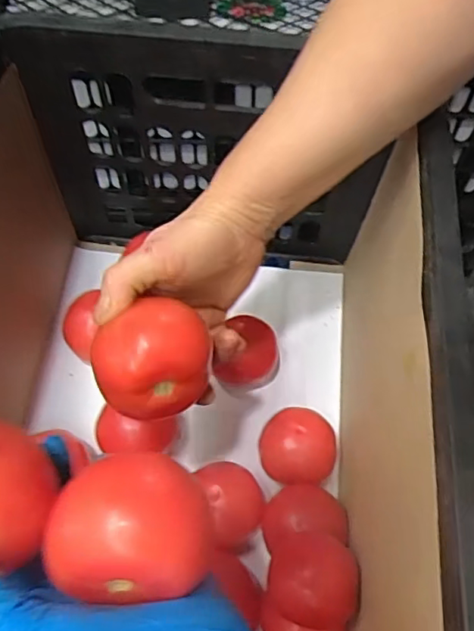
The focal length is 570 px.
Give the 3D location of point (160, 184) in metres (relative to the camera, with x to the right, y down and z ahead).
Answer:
(-0.075, -0.128, 0.555)

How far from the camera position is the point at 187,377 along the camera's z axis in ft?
1.080

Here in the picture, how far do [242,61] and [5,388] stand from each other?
39.2 centimetres

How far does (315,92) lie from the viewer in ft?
1.055

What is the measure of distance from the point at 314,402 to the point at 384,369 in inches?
6.07

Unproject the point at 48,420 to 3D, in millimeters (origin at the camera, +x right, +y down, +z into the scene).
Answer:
(-187, 104, 564)

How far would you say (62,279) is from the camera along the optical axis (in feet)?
1.971

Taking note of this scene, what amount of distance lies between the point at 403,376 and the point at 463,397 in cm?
6.2

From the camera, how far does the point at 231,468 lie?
48.3 cm

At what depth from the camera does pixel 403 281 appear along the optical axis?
37.3 centimetres

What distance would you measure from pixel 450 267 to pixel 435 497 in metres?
0.122

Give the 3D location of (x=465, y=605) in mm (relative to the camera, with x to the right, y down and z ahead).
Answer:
(96, 122, 239)

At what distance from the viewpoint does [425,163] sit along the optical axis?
36.1cm

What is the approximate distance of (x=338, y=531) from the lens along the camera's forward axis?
43.2cm

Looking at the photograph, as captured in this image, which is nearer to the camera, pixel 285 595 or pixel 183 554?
pixel 183 554

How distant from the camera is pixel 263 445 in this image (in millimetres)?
497

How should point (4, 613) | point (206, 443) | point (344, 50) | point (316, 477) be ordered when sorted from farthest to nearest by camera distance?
point (206, 443), point (316, 477), point (344, 50), point (4, 613)

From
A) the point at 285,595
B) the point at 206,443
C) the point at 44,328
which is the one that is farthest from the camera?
the point at 44,328

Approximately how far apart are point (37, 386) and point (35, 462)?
37.4 cm

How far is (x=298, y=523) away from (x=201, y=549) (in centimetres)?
23.5

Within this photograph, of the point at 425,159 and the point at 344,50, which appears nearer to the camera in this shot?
the point at 344,50

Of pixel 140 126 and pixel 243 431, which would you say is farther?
pixel 243 431

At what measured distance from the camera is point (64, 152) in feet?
1.729
